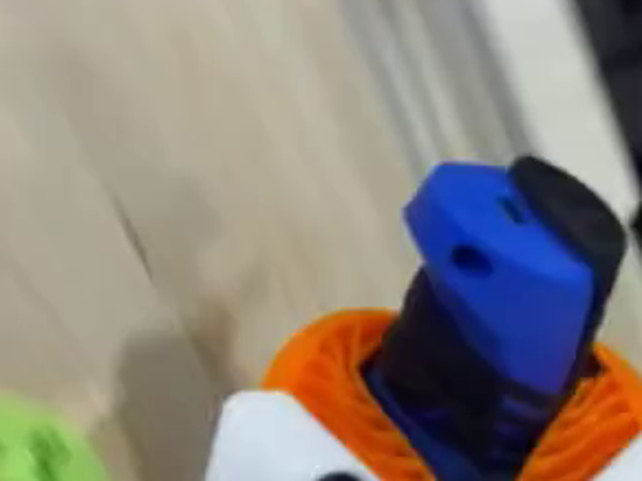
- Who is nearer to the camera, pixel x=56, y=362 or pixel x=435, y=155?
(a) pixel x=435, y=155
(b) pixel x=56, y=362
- b
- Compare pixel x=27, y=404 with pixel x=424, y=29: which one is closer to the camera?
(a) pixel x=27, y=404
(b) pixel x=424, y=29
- a
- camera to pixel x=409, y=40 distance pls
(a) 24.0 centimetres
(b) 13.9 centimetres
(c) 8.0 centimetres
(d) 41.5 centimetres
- d
